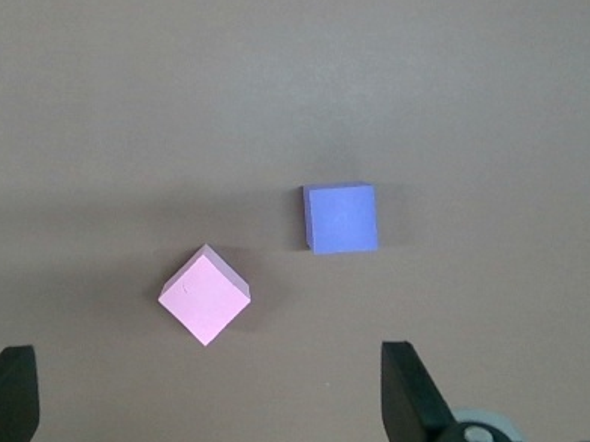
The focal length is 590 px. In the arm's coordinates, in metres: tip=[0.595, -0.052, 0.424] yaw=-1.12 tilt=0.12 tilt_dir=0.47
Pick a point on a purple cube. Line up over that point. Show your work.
Purple cube: at (340, 210)
Where the gripper would land: (234, 201)
Gap right in the image ≈ 0.097 m
Gap up in the image ≈ -0.005 m
Image right, in the arm's axes = (cos(yaw), sin(yaw)) = (cos(-1.12), sin(-1.12)) = (0.436, -0.900)
Image up, in the arm's axes = (-sin(yaw), cos(yaw)) = (0.900, 0.436)
Move = gap right · image right + gap up · image up = 0.097 · (0.436, -0.900) + (-0.005) · (0.900, 0.436) = (0.038, -0.089) m
Target = tip + move = (0.595, -0.052) + (0.038, -0.089) = (0.633, -0.141) m
Length of the move = √(0.038² + (-0.089)²) = 0.097 m
Lined up before the move (within 0.02 m)? 0.097 ≥ 0.02, so no
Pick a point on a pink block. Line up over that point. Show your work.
Pink block: at (205, 296)
Where the gripper would land: (234, 201)
Gap right in the image ≈ -0.026 m
Gap up in the image ≈ -0.082 m
Image right, in the arm's axes = (cos(yaw), sin(yaw)) = (cos(-1.12), sin(-1.12)) = (0.436, -0.900)
Image up, in the arm's axes = (-sin(yaw), cos(yaw)) = (0.900, 0.436)
Move = gap right · image right + gap up · image up = -0.026 · (0.436, -0.900) + (-0.082) · (0.900, 0.436) = (-0.085, -0.012) m
Target = tip + move = (0.595, -0.052) + (-0.085, -0.012) = (0.510, -0.064) m
Length of the move = √((-0.085)² + (-0.012)²) = 0.086 m
Lined up before the move (within 0.02 m)? 0.086 ≥ 0.02, so no
